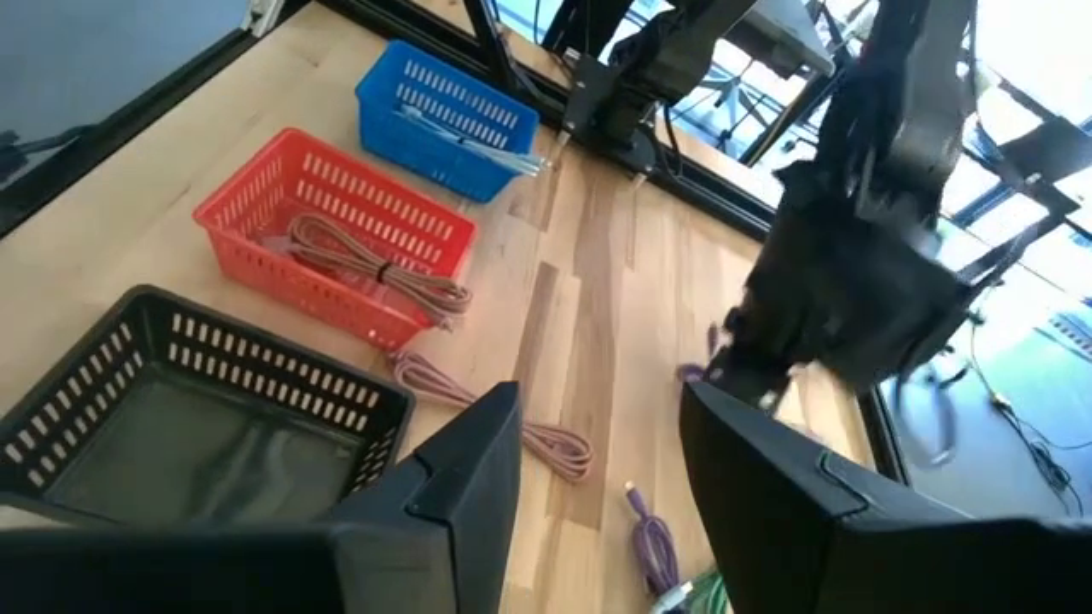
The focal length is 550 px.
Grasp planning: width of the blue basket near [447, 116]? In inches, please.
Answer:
Something like 6.4 inches.
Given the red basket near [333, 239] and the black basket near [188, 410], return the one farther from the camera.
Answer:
I think the red basket.
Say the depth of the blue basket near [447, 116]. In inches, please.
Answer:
I'd estimate 22.0 inches.
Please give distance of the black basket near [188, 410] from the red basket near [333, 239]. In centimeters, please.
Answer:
It comes to 14.6 centimeters.
